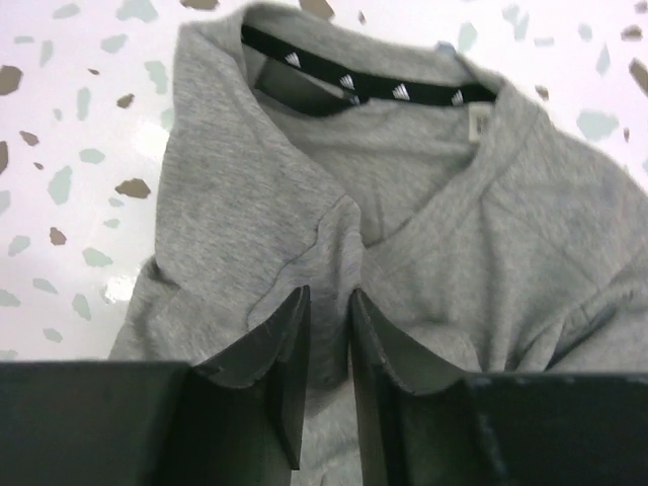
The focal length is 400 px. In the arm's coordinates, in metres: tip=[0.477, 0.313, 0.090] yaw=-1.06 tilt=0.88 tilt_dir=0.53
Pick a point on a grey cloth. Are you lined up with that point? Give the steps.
Grey cloth: at (498, 247)
Where the gripper would land if lowered straight down: (328, 295)
Offset right in the image ~ 0.084 m
Offset up in the image ~ 0.019 m
Image right, in the arm's axes = (cos(yaw), sin(yaw)) = (cos(-1.06), sin(-1.06)) = (0.489, -0.872)
Image up, in the arm's axes = (-sin(yaw), cos(yaw)) = (0.872, 0.489)
Move = offset right * image right + offset up * image up = 0.084 * (0.489, -0.872) + 0.019 * (0.872, 0.489) = (0.058, -0.064) m
Goal = tip + move = (0.477, 0.313) + (0.058, -0.064) = (0.535, 0.249) m
Distance to move = sqrt(0.058**2 + (-0.064)**2) = 0.086 m
Lined up (within 0.02 m)? 0.086 >= 0.02, so no
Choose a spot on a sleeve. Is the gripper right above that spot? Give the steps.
Sleeve: at (613, 339)
Where the gripper would land if lowered straight down: (328, 295)
Offset right in the image ~ 0.144 m
Offset up in the image ~ -0.028 m
Image right, in the arm's axes = (cos(yaw), sin(yaw)) = (cos(-1.06), sin(-1.06)) = (0.489, -0.872)
Image up, in the arm's axes = (-sin(yaw), cos(yaw)) = (0.872, 0.489)
Move = offset right * image right + offset up * image up = 0.144 * (0.489, -0.872) + (-0.028) * (0.872, 0.489) = (0.046, -0.139) m
Goal = tip + move = (0.477, 0.313) + (0.046, -0.139) = (0.523, 0.174) m
Distance to move = sqrt(0.046**2 + (-0.139)**2) = 0.146 m
Lined up (within 0.02 m)? 0.146 >= 0.02, so no
